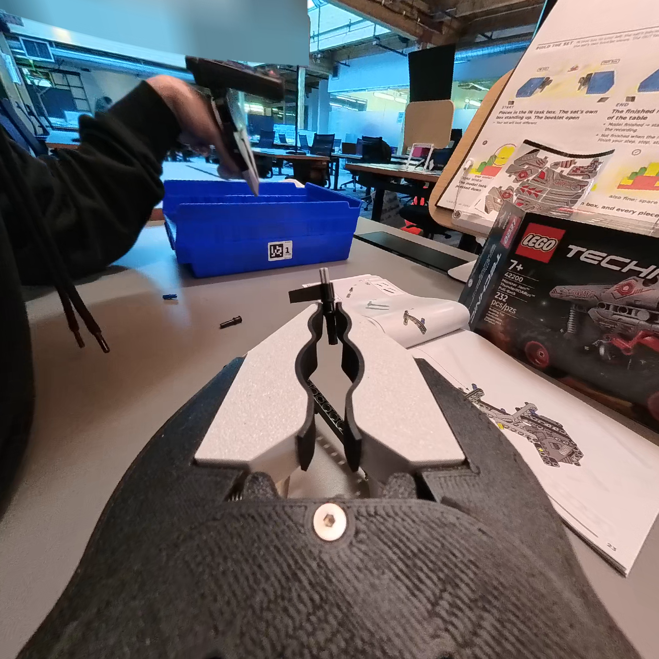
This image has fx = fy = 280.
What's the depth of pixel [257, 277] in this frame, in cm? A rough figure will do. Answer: It's about 42 cm away.
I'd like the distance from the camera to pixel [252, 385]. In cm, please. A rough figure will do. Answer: About 8 cm from the camera.
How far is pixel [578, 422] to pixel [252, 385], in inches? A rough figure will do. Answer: Approximately 11 in.
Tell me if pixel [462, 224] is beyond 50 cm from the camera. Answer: no
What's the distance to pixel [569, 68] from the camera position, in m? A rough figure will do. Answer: Close to 0.35 m.
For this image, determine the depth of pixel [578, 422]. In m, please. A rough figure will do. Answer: 0.23 m, roughly.
